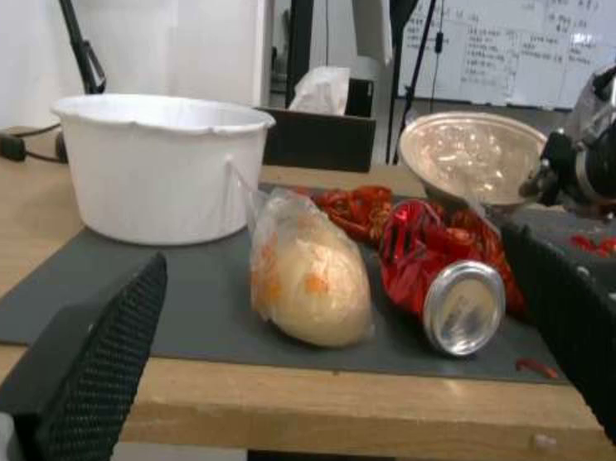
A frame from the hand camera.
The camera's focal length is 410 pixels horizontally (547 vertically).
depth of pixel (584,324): Around 3.5 in
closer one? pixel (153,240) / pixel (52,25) Pixel (153,240)
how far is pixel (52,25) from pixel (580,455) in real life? Around 35.3 in
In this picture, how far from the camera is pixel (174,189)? Around 13.9 in
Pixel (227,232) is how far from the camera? Around 15.9 in
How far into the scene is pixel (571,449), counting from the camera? Around 8.8 in
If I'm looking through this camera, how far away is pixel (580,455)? Around 8.9 in
